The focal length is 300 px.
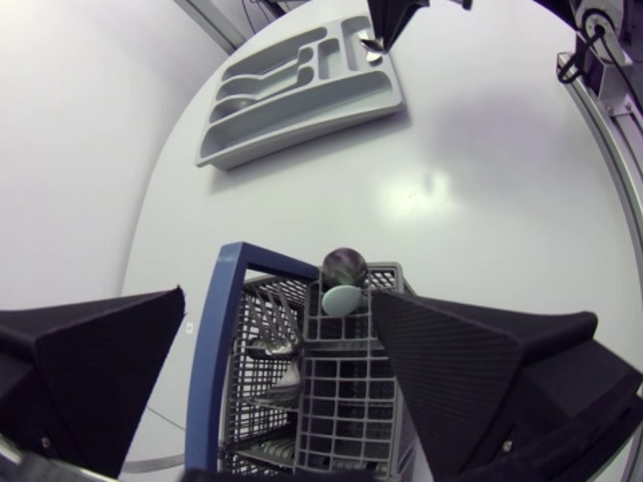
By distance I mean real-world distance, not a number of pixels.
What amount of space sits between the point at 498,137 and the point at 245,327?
357 mm

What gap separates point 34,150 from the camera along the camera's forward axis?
1.302ft

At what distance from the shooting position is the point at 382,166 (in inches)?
14.95

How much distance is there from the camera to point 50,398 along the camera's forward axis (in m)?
0.031

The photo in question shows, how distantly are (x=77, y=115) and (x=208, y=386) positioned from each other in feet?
2.396

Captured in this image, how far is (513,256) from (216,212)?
0.450m

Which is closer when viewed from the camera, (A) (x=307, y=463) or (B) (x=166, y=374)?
(A) (x=307, y=463)

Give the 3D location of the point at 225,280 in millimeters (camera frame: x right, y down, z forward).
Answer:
(-48, 20, 147)

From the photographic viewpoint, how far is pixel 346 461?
174mm

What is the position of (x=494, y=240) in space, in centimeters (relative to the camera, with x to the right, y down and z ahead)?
(18.5, 0.2, 28.6)

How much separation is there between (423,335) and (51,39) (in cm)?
90.4

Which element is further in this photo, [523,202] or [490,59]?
[490,59]

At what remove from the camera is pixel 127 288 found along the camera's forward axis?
555 millimetres

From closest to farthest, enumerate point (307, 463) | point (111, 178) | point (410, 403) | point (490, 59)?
point (410, 403), point (307, 463), point (490, 59), point (111, 178)

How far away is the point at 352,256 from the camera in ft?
0.657

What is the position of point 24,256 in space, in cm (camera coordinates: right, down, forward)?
(-56.3, 4.5, 37.5)

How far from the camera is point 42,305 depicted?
0.398 metres

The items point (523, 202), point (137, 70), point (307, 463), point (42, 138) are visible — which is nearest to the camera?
point (307, 463)

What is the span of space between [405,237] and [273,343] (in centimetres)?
19.9

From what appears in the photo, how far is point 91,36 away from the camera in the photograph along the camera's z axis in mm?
503

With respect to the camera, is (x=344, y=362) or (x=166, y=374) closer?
(x=344, y=362)

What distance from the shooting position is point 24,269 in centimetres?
37.2

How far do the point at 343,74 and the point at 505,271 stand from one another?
1.156 ft
